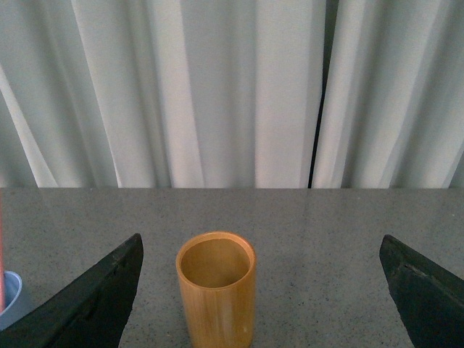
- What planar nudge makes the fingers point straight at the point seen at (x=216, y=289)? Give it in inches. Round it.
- left 1 inch, down 6 inches
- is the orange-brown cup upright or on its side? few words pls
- upright
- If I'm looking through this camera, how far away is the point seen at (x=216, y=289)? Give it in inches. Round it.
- about 10 inches
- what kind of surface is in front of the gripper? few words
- dark grey tabletop
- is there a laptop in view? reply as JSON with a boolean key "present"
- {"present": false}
